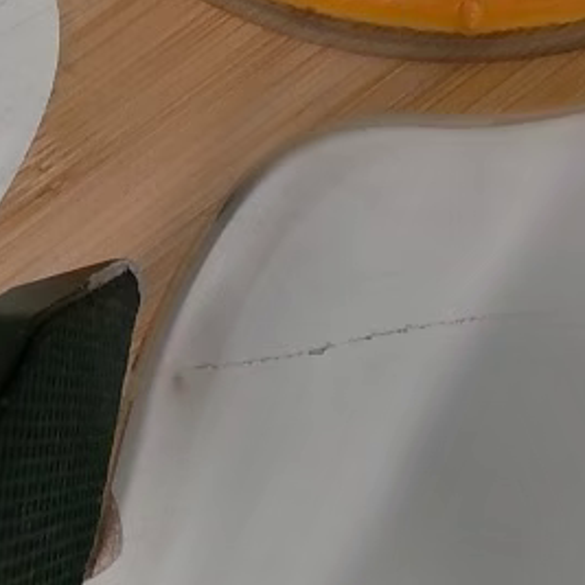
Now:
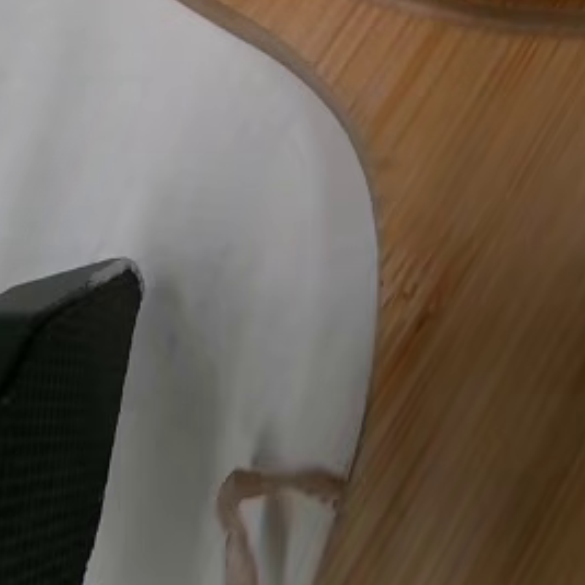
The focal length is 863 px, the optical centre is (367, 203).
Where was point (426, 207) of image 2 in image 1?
[84, 111]
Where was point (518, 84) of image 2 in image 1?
[196, 44]
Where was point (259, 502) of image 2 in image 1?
out of view
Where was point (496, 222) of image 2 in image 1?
[131, 141]
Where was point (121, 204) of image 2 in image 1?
out of view
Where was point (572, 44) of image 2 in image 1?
[252, 29]
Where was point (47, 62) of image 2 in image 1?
out of view
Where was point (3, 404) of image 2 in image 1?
on the gripper
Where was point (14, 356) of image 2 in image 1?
on the gripper
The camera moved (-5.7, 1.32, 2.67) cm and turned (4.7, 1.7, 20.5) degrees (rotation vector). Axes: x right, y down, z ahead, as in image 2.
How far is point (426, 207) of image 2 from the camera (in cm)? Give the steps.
Same point in image 1: (84, 111)
Lens distortion: small
Corrected for the turn = (84, 111) rotated by (-4.7, -1.7, -20.5) degrees = (54, 290)
Disparity in x = 54 - 426 = -372 px
Pixels from centre = 54 - 367 = -313 px
Depth = (focal length · move right - pixels from centre · move ahead) / disparity = (863 · (-5.7) - (-313) · 2.67) / (-372) = (-4919.1 - (-835.71)) / (-372) = -4083.39 / (-372) = 11.0 cm
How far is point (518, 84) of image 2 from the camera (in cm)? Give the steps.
Same point in image 1: (196, 44)
Lens distortion: small
Corrected for the turn = (196, 44) rotated by (-4.7, -1.7, -20.5) degrees = (139, 188)
Disparity in x = 139 - 518 = -379 px
Pixels from centre = 139 - 367 = -228 px
Depth = (focal length · move right - pixels from centre · move ahead) / disparity = (863 · (-5.7) - (-228) · 2.67) / (-379) = (-4919.1 - (-608.76)) / (-379) = -4310.34 / (-379) = 11.4 cm
